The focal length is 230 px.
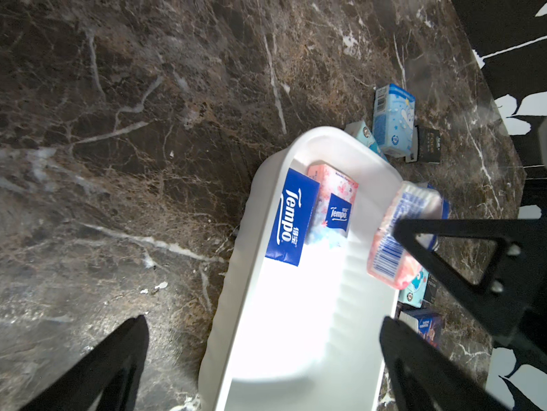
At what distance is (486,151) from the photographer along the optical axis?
501 mm

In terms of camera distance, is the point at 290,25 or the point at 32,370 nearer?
the point at 32,370

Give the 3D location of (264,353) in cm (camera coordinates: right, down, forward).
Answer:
(-0.9, 12.9, 21.9)

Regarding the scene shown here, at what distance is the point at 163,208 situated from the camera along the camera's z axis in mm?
171

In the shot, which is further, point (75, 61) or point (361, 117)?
point (361, 117)

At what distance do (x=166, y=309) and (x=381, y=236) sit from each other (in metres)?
0.171

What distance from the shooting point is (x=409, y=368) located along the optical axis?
8.2cm

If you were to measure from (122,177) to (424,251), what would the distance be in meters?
0.209

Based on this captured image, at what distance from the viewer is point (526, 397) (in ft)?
1.871

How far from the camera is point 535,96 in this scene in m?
0.498

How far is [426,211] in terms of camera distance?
0.165 metres

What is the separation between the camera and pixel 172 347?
179mm

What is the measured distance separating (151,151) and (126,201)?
0.122 feet

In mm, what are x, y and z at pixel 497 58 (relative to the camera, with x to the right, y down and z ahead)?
(448, -275, 462)

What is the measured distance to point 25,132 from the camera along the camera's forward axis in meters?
0.129

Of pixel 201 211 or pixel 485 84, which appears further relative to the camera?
pixel 485 84

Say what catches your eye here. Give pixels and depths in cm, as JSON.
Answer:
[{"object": "pink-and-white pack", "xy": [387, 258], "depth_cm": 17.6}, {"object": "blue pocket tissue pack", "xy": [289, 220], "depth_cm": 18.9}]

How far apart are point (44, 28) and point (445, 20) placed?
530mm
